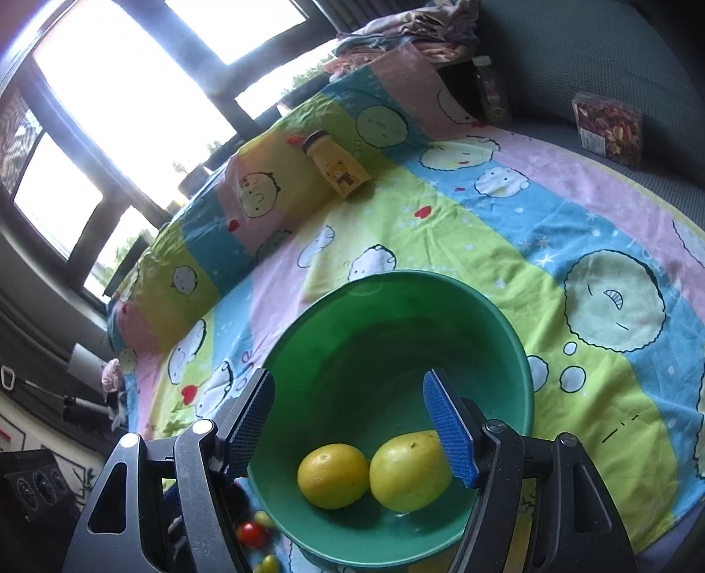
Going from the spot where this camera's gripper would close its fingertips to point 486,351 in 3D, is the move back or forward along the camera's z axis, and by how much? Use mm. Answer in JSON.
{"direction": "forward", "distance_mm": 45}

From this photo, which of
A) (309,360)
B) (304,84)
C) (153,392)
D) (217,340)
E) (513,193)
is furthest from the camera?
(304,84)

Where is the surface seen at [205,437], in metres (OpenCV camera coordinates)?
(-0.045, 0.042, 0.068)

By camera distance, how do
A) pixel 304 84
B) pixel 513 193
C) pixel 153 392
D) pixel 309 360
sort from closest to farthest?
pixel 309 360, pixel 513 193, pixel 153 392, pixel 304 84

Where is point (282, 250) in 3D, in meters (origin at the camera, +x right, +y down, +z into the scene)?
(-0.126, -0.095, 0.489)

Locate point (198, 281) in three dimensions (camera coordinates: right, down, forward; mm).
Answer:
(-358, -48, 572)

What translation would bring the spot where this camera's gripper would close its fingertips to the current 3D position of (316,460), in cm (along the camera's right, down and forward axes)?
(-2.6, 8.0, 4.5)

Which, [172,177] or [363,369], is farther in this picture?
[172,177]

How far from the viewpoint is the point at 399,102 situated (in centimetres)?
46.1

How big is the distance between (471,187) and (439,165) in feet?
0.341

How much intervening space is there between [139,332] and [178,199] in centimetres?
84.7

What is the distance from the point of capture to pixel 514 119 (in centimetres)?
40.9

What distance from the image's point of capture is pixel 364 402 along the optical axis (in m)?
0.237

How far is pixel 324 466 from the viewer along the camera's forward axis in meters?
0.169

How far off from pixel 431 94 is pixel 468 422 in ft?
2.063

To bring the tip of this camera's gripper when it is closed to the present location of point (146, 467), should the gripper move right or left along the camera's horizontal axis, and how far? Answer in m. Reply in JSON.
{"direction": "left", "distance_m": 0.063}

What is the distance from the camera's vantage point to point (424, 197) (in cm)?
37.1

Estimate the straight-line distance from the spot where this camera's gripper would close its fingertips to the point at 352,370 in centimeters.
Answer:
12.9

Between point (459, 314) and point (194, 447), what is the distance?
0.180 metres

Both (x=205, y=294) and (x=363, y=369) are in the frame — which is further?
(x=205, y=294)

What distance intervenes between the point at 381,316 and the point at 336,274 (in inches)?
5.70

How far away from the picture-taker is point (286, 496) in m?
0.160

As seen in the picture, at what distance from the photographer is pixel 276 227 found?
0.537 meters

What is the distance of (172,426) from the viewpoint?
1.207 ft

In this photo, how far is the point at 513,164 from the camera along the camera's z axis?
0.324 meters

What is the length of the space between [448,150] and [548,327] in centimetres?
39.7

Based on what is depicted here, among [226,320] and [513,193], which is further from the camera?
[226,320]
